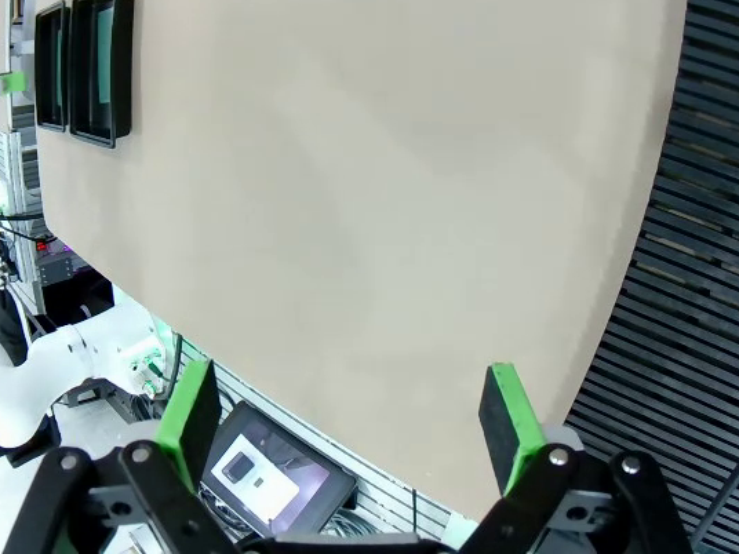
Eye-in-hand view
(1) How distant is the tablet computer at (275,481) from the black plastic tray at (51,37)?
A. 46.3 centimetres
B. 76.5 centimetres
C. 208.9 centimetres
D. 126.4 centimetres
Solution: B
